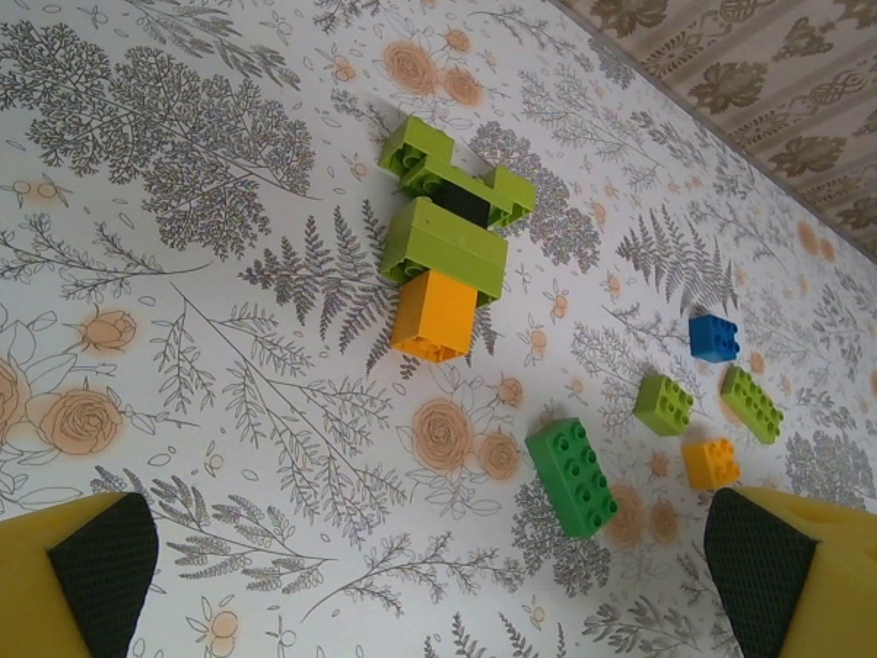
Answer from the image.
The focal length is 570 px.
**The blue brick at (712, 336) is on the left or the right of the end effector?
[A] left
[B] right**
B

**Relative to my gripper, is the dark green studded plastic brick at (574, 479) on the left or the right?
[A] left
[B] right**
B

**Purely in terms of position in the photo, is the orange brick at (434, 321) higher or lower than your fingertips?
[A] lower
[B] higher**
B

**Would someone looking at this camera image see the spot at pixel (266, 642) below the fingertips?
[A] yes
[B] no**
A

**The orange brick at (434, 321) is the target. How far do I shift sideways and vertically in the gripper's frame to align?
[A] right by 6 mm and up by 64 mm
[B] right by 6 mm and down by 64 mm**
B

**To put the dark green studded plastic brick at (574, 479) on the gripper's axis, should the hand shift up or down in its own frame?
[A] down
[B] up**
A

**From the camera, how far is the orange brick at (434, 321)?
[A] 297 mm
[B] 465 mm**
A

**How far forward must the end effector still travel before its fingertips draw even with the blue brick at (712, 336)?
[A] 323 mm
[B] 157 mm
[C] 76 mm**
A

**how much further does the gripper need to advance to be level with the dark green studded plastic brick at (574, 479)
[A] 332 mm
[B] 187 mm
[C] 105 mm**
B

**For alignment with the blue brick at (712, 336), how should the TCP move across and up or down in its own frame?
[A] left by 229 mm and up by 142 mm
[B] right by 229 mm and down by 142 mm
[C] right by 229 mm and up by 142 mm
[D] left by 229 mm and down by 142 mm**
B

